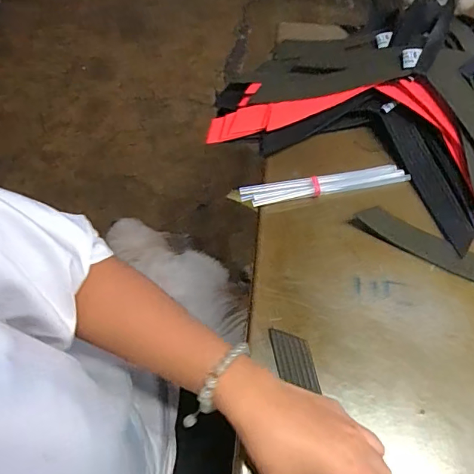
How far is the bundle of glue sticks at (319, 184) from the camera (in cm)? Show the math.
Endpoints: (234, 200), (405, 172)
True span ≈ 19.0 cm
Span in the image = √((405 − 234)² + (200 − 172)²) = 173 px
Focal length ≈ 420 px
Depth = focal length × true span / span in the image = 420 × 19.0 / 173 = 46.1 cm
